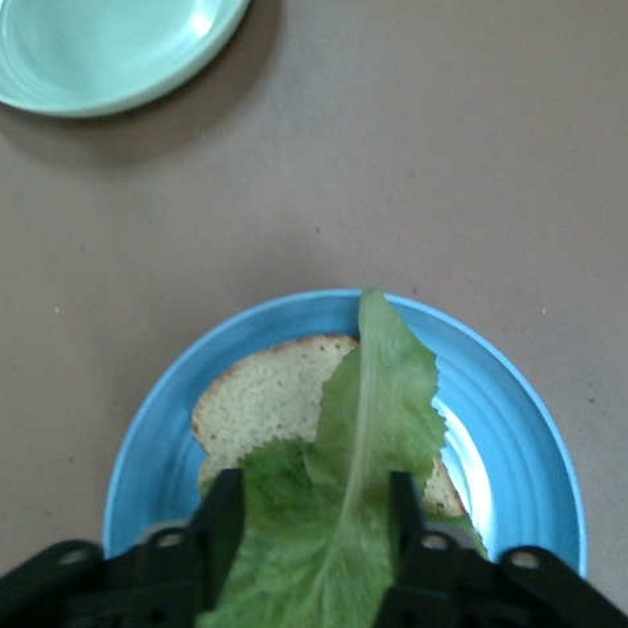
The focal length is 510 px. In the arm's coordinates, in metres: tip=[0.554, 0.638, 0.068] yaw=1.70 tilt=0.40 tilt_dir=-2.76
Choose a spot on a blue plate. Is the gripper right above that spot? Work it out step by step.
Blue plate: pixel (506, 457)
Spot straight below the gripper: (334, 492)
Offset right in the picture ~ 0.072 m
Offset up in the picture ~ 0.013 m
Picture right, in the arm's axes = (cos(yaw), sin(yaw)) = (cos(1.70), sin(1.70)) = (-0.129, 0.992)
Picture up, in the arm's axes = (-sin(yaw), cos(yaw)) = (-0.992, -0.129)
Move = offset right * picture right + offset up * picture up = 0.072 * (-0.129, 0.992) + 0.013 * (-0.992, -0.129) = (-0.022, 0.070) m
New position = tip + move = (0.554, 0.638) + (-0.022, 0.070) = (0.532, 0.708) m
Distance to move = sqrt((-0.022)**2 + 0.070**2) = 0.073 m
Lined up (within 0.02 m)? 0.073 >= 0.02, so no
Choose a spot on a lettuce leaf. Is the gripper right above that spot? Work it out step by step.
Lettuce leaf: pixel (312, 565)
Spot straight below the gripper: (334, 492)
Offset right in the picture ~ -0.009 m
Offset up in the picture ~ -0.026 m
Picture right, in the arm's axes = (cos(yaw), sin(yaw)) = (cos(1.70), sin(1.70)) = (-0.129, 0.992)
Picture up, in the arm's axes = (-sin(yaw), cos(yaw)) = (-0.992, -0.129)
Move = offset right * picture right + offset up * picture up = -0.009 * (-0.129, 0.992) + (-0.026) * (-0.992, -0.129) = (0.027, -0.006) m
New position = tip + move = (0.554, 0.638) + (0.027, -0.006) = (0.581, 0.632) m
Distance to move = sqrt(0.027**2 + (-0.006)**2) = 0.028 m
Lined up (within 0.02 m)? 0.028 >= 0.02, so no
